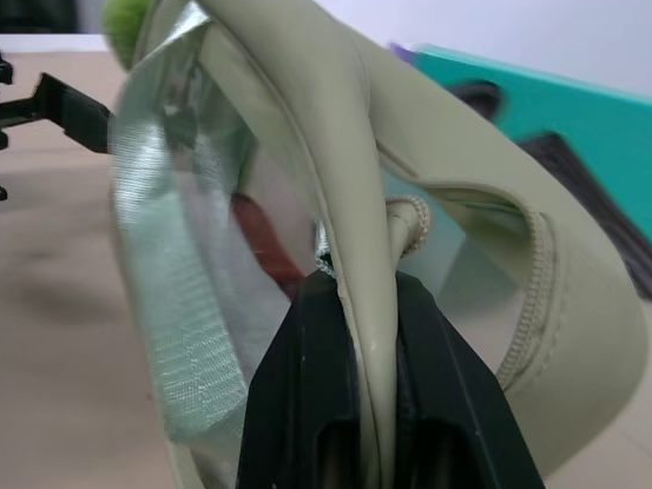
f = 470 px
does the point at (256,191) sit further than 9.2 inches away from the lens Nope.
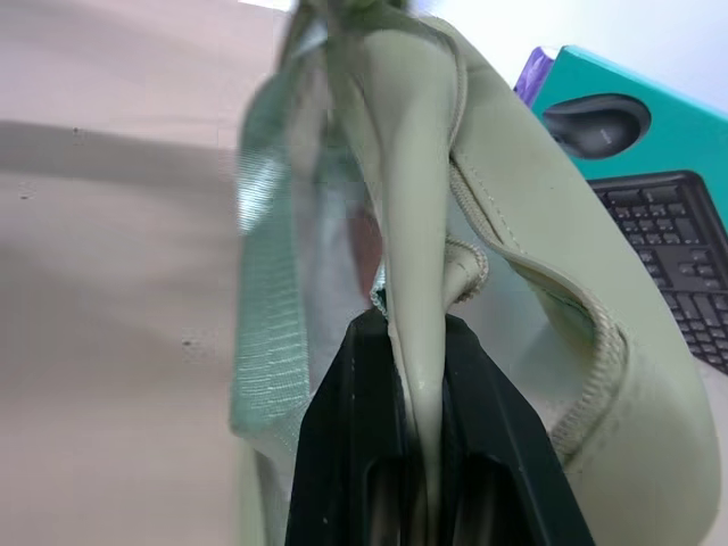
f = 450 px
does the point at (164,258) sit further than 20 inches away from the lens Nope.
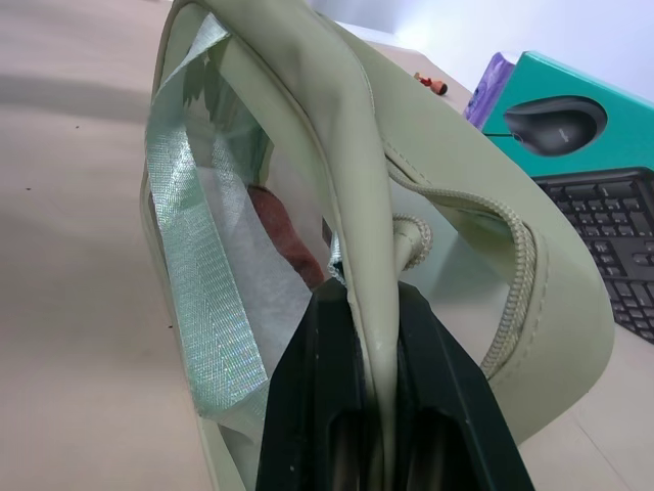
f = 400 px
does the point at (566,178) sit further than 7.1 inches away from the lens Yep.
